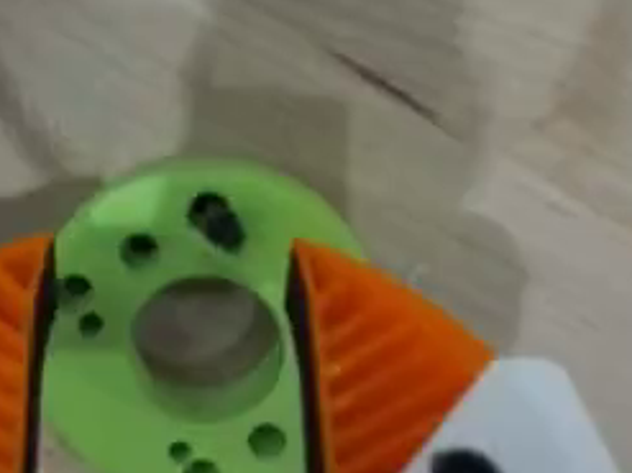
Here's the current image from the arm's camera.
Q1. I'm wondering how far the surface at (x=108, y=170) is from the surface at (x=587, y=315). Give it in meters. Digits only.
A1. 0.13

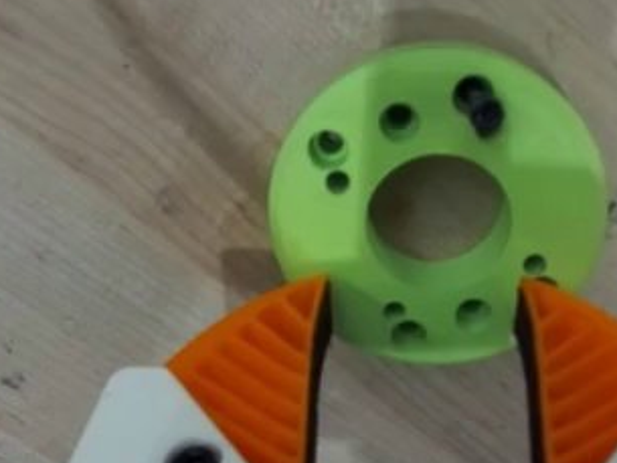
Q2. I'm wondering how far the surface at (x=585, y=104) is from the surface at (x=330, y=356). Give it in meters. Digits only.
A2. 0.11

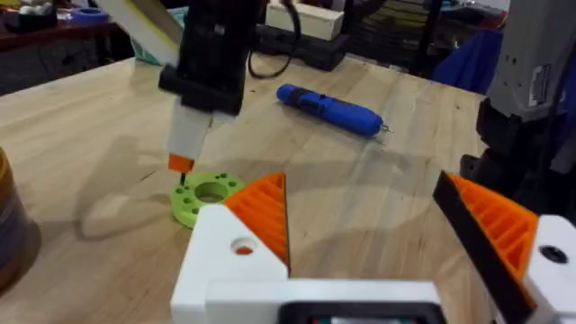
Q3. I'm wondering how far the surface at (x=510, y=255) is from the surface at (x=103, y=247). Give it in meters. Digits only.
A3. 0.33

